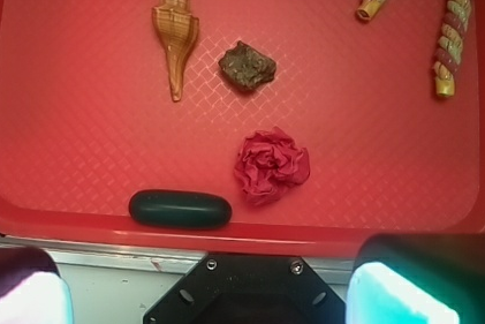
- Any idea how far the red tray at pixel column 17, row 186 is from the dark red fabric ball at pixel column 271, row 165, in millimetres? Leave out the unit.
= 192
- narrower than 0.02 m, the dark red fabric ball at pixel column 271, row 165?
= No
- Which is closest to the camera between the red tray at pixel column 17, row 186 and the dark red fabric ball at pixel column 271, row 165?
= dark red fabric ball
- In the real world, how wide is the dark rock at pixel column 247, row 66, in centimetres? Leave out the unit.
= 3.9
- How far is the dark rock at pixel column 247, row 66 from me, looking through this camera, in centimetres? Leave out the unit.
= 27.1
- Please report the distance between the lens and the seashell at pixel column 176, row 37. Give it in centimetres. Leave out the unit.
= 27.4
